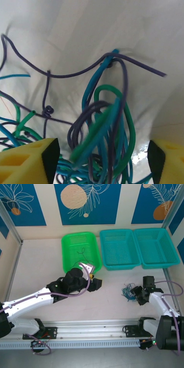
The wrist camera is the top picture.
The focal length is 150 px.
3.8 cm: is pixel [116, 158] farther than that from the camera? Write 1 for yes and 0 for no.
1
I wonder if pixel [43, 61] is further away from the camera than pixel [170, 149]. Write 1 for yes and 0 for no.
1
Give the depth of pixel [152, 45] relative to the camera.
roughly 7.7 cm
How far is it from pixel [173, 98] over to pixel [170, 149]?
roughly 2.8 cm
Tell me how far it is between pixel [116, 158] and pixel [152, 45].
roughly 6.5 cm
